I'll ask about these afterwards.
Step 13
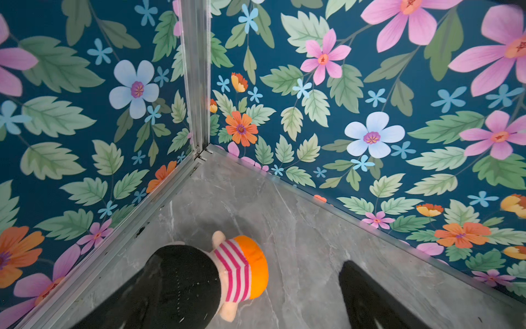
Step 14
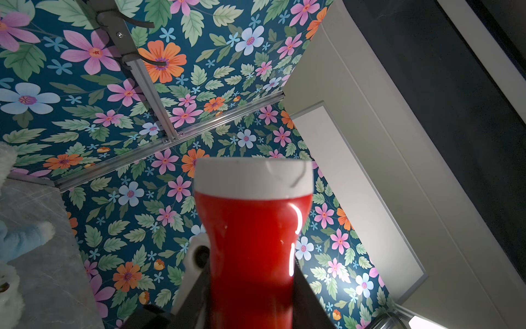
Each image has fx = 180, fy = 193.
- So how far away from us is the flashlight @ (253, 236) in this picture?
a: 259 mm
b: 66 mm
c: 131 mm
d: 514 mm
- b
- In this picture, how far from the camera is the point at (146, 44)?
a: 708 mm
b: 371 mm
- b
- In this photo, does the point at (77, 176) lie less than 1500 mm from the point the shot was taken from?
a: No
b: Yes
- b
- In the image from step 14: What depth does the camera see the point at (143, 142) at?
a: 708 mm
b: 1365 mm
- a
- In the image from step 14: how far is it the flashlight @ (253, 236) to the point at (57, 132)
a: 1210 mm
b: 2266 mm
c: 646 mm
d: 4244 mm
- c
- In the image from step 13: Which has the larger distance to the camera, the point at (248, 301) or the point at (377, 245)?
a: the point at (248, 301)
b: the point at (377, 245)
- b
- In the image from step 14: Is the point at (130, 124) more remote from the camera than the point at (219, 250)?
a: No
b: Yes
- b
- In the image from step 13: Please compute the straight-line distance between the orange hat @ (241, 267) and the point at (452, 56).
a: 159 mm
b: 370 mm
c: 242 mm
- b
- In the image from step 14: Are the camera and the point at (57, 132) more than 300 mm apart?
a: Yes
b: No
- a
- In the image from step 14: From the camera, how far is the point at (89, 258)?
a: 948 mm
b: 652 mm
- b
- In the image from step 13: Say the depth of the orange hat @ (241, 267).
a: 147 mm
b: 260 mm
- b
